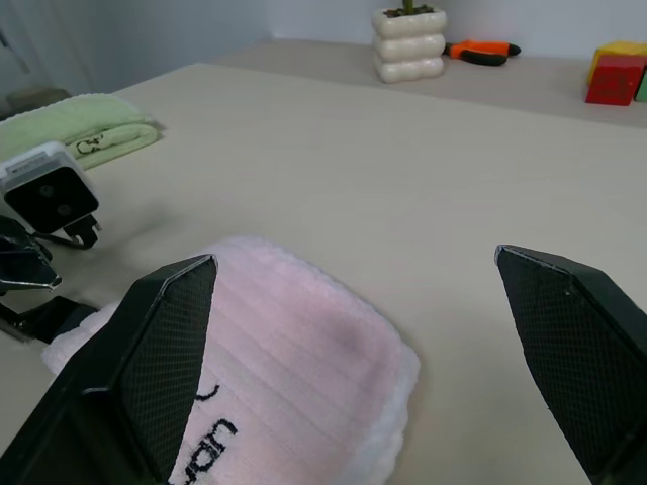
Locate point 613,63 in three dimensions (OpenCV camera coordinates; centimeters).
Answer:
(29.7, -18.0, 40.5)

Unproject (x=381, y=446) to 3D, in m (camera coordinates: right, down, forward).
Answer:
(0.025, 0.084, 0.162)

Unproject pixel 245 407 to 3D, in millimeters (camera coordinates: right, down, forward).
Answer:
(-35, 78, 185)

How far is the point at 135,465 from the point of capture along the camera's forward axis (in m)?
0.063

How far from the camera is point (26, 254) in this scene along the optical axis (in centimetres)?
17.0

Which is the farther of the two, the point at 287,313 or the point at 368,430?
the point at 287,313

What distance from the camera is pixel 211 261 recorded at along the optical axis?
10.2 centimetres

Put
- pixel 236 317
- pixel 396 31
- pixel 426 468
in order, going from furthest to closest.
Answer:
pixel 396 31 → pixel 236 317 → pixel 426 468

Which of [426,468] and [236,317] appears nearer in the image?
[426,468]

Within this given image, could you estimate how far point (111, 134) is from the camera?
1.474 feet

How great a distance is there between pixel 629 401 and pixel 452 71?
1.880 feet

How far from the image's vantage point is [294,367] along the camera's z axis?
199 millimetres

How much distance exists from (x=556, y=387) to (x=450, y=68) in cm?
57.8

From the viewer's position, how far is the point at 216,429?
177mm

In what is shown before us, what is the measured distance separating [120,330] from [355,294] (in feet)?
0.578

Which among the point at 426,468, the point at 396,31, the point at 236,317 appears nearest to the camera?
the point at 426,468

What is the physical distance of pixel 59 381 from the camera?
0.187ft

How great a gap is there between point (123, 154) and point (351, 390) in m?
0.407

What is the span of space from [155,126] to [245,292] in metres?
0.372

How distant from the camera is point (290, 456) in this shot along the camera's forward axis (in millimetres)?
165

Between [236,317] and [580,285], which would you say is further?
[236,317]

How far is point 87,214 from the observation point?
257 mm
